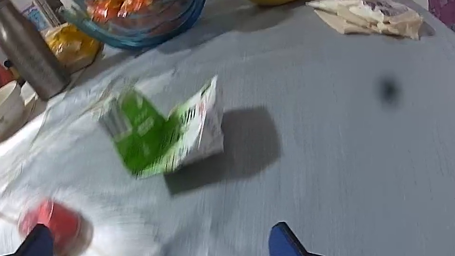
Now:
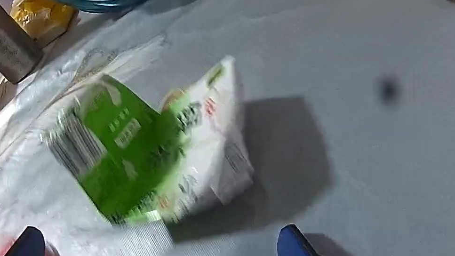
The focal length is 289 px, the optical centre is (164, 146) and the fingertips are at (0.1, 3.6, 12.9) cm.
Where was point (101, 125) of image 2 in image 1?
[129, 116]
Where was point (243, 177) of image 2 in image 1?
[219, 144]
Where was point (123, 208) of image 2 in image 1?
[141, 167]
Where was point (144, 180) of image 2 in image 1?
[154, 154]
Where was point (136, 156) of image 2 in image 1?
[150, 142]
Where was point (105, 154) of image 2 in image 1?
[131, 132]
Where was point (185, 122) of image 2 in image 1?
[185, 119]
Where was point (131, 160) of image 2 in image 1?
[147, 143]
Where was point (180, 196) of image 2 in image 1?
[178, 156]
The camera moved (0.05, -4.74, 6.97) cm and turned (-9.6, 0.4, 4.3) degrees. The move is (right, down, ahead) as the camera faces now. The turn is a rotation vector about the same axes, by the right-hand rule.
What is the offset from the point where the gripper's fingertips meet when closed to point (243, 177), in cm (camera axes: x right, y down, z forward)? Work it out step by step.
Same point in image 1: (219, 144)
Lens distortion: small
Without the rotation = (219, 144) rotated by (9.6, -0.4, -4.3) degrees = (216, 91)
Parallax in y = 91 - 177 = -86 px
Pixels from centre = 91 - 146 = -55 px
Depth = (focal length * move down - pixels from centre * move ahead) / parallax = (289 * (-4.74) - (-55) * 6.97) / (-86) = (-1369.86 - (-383.35)) / (-86) = -986.51 / (-86) = 11.5 cm
Right of the camera = (x - centre x) * depth / focal length = (243 - 164) * 11.5 / 289 = 3.1 cm
Down from the camera = (y - centre y) * depth / focal length = (177 - 146) * 11.5 / 289 = 1.2 cm
From the fingertips = (right, down, depth) - fingertips = (3.1, 1.2, 11.5) - (0.1, 3.6, 12.9) = (3.0, -2.4, -1.4) cm
Between the fingers? no
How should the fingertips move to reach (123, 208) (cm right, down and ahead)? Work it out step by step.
Same point in image 1: (141, 167)
Lens distortion: small
Without the rotation = (141, 167) rotated by (9.6, -0.4, -4.3) degrees = (139, 120)
Parallax in y = 120 - 208 = -88 px
Pixels from centre = 120 - 146 = -26 px
Depth = (focal length * move down - pixels from centre * move ahead) / parallax = (289 * (-4.74) - (-26) * 6.97) / (-88) = (-1369.86 - (-181.22)) / (-88) = -1188.64 / (-88) = 13.5 cm
Right of the camera = (x - centre x) * depth / focal length = (123 - 164) * 13.5 / 289 = -1.9 cm
Down from the camera = (y - centre y) * depth / focal length = (208 - 146) * 13.5 / 289 = 2.9 cm
From the fingertips = (right, down, depth) - fingertips = (-1.9, 2.9, 13.5) - (0.1, 3.6, 12.9) = (-2.0, -0.7, 0.6) cm
Between the fingers? maybe
